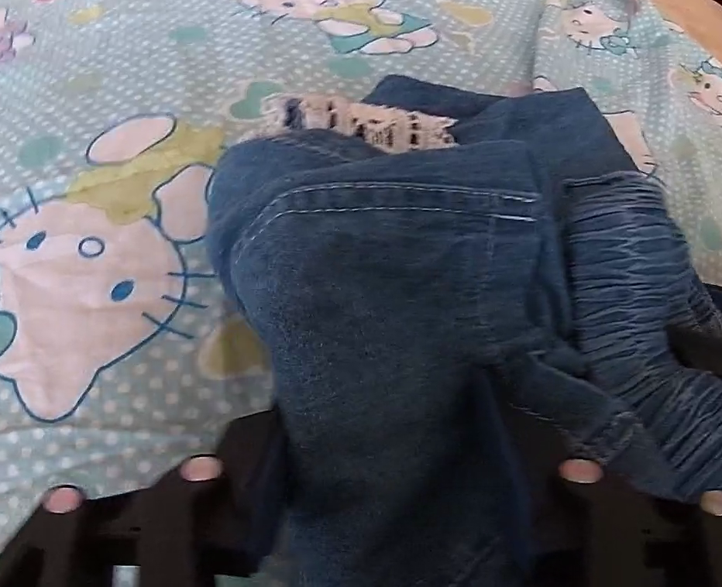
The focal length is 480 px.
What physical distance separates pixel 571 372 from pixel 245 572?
0.310 feet

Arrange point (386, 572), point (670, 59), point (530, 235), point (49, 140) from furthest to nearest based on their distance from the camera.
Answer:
point (670, 59) → point (49, 140) → point (530, 235) → point (386, 572)

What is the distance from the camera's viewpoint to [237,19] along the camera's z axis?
0.710 feet

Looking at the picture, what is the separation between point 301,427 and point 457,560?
0.150ft

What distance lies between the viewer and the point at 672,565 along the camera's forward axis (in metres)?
0.059

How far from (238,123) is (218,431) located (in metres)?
0.118

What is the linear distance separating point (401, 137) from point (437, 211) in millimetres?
42

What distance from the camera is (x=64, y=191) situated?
0.482 ft

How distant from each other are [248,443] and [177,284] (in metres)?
0.066

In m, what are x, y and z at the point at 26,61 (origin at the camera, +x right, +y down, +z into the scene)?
(-0.174, -0.114, 0.179)

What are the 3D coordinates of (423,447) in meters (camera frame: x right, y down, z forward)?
(0.014, 0.035, 0.103)

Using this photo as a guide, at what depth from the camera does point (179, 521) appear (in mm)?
66

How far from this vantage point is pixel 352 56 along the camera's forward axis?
216mm

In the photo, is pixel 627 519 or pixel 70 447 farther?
pixel 70 447

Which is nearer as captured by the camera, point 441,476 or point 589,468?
point 589,468

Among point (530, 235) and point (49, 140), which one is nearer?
point (530, 235)

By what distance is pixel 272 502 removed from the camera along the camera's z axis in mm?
84

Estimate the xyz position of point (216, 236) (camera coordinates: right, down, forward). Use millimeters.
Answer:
(-36, -14, 116)

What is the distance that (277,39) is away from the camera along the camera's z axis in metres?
0.213

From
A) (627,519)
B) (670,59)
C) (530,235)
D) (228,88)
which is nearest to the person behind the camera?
(627,519)

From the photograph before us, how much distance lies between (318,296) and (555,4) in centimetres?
33.6

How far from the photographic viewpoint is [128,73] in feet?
0.599

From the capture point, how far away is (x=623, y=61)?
0.278 meters
